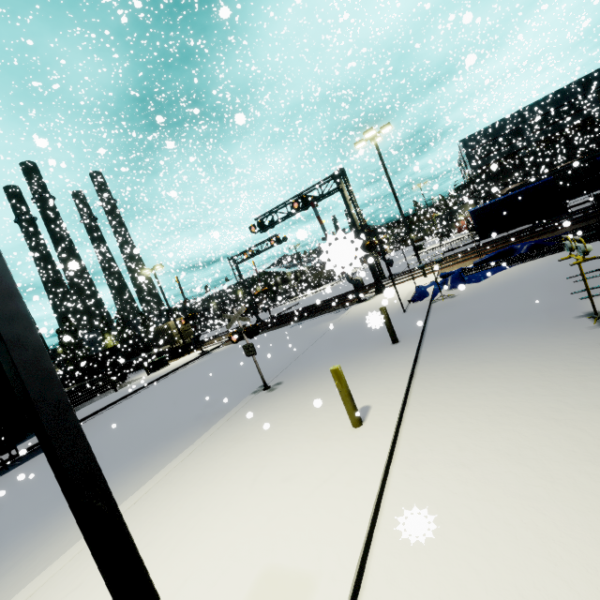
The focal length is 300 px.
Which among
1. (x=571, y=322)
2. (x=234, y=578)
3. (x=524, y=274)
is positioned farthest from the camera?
(x=524, y=274)

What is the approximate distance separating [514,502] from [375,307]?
13353mm

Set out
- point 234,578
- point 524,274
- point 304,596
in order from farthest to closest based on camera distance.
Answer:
1. point 524,274
2. point 234,578
3. point 304,596

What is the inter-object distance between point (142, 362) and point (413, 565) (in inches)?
1588

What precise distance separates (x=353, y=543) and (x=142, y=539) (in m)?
3.60

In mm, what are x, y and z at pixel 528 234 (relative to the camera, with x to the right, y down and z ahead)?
(14850, -4239, 19516)

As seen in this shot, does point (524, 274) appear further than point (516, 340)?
Yes

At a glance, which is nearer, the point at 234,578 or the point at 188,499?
the point at 234,578

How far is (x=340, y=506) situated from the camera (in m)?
3.80

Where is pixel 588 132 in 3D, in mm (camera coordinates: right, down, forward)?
(42461, -24648, 44188)

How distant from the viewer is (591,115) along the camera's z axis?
43656 millimetres

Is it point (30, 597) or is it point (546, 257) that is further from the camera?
point (546, 257)

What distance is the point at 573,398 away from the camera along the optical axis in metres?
4.27

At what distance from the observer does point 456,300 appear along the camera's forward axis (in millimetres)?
11914

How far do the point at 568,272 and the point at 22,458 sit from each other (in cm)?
2525

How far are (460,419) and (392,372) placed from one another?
7.97ft

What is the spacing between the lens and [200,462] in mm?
6539

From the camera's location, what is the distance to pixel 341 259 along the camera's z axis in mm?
1060

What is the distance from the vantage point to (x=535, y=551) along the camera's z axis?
8.73 ft

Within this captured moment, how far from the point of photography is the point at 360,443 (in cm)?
493

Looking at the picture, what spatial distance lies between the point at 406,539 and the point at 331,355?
7429 mm

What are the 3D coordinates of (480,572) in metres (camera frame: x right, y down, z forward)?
(1.60, 2.41, 2.66)

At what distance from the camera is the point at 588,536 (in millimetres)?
2607
